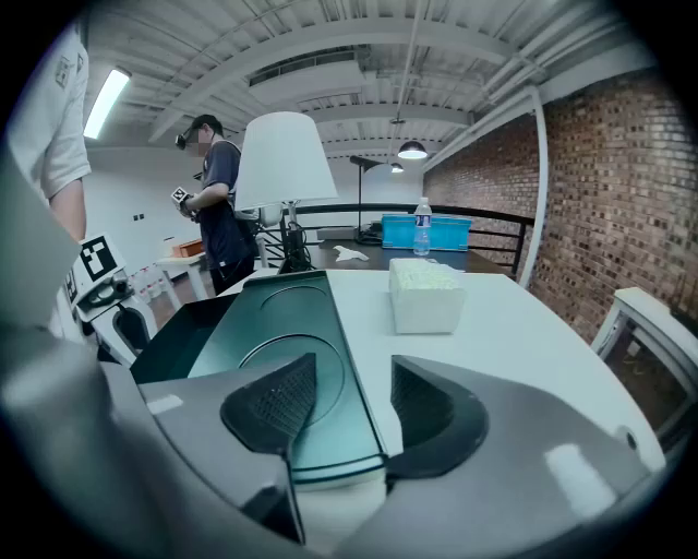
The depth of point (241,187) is twenty-five centimetres.
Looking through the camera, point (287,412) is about eight centimetres away.
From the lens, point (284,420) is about seven centimetres away.
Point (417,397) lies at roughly seven centimetres from the camera.
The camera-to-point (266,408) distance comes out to six centimetres.
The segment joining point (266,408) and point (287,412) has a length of two centimetres.
